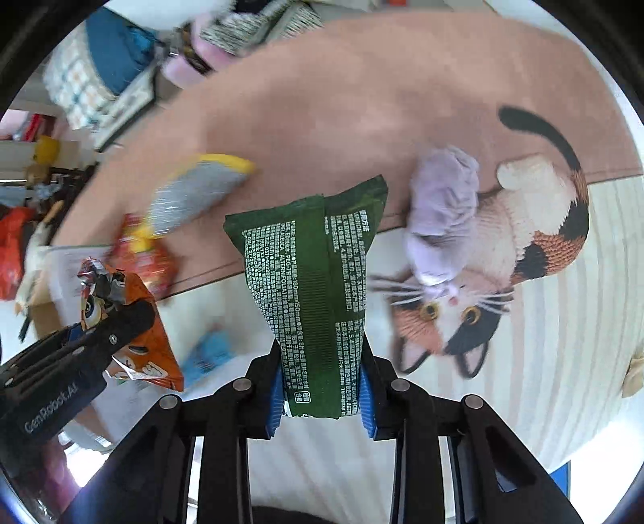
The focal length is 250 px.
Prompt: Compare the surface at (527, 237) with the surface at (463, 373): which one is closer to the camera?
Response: the surface at (527, 237)

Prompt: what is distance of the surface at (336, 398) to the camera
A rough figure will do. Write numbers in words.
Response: ninety-four millimetres

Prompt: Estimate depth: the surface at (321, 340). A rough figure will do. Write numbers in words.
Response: ninety-two millimetres

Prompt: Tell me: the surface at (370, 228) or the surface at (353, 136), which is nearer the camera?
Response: the surface at (370, 228)

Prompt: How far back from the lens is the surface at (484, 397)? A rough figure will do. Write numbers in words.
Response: one hundred sixty-nine millimetres

